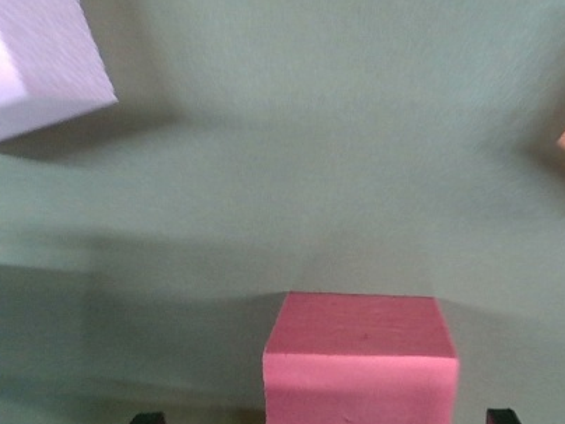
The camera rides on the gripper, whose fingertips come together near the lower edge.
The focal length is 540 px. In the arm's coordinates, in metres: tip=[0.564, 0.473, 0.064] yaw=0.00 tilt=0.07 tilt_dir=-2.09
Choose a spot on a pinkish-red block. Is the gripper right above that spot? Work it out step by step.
Pinkish-red block: pixel (361, 402)
Spot straight below the gripper: (327, 416)
Offset right in the picture: about 0.010 m
Offset up in the picture: about 0.005 m
Picture right, in the arm's axes = (cos(yaw), sin(yaw)) = (cos(0.00), sin(0.00)) = (1.000, 0.000)
Picture up, in the arm's axes = (-sin(yaw), cos(yaw)) = (0.000, 1.000)
Move = offset right * picture right + offset up * picture up = 0.010 * (1.000, 0.000) + 0.005 * (0.000, 1.000) = (0.010, 0.005) m
Goal = tip + move = (0.564, 0.473) + (0.010, 0.005) = (0.574, 0.478) m
Distance to move = sqrt(0.010^2 + 0.005^2) = 0.011 m
Lined up (within 0.02 m)? 0.011 < 0.02, so yes
